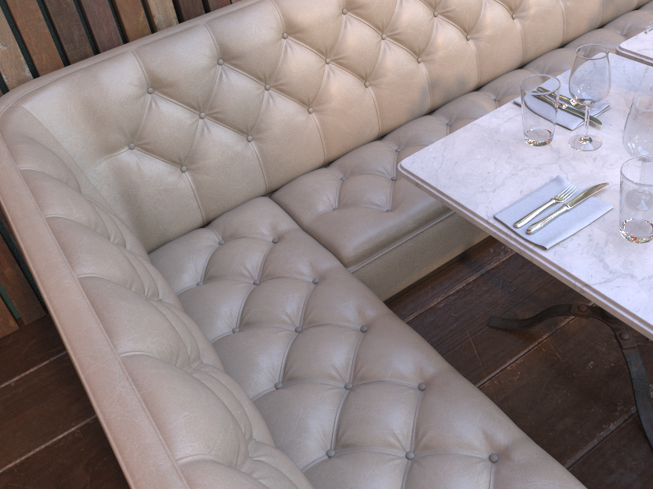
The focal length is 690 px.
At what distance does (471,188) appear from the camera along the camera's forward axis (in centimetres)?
159

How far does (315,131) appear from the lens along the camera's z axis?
2355 millimetres

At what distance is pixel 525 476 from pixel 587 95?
824mm

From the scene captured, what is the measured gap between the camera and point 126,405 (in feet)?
3.41

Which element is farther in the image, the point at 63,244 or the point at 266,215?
the point at 266,215

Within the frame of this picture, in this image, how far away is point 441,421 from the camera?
1567mm

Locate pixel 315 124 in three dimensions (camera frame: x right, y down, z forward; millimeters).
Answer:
(-39, -412, 2355)

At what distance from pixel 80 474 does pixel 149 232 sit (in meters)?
0.71

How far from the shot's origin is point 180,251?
2.15m

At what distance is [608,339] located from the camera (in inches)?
80.5

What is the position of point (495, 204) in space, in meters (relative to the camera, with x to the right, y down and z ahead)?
(0.38, -0.09, 1.54)

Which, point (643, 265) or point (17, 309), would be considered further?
point (17, 309)

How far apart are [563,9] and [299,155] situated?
1315mm

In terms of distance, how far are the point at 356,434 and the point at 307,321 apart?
15.3 inches

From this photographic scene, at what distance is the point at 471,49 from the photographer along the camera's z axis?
8.46 feet

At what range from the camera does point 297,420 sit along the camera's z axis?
1633 mm

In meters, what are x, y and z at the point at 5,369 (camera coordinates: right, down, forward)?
(-1.06, 0.41, 2.35)

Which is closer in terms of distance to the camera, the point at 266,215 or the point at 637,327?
the point at 637,327

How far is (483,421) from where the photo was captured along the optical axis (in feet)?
5.10

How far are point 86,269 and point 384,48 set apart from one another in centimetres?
148

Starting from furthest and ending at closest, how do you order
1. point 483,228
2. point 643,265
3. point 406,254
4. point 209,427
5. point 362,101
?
point 362,101
point 406,254
point 483,228
point 643,265
point 209,427

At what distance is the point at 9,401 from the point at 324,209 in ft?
3.79

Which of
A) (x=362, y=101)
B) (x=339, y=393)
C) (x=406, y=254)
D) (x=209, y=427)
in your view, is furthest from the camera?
(x=362, y=101)
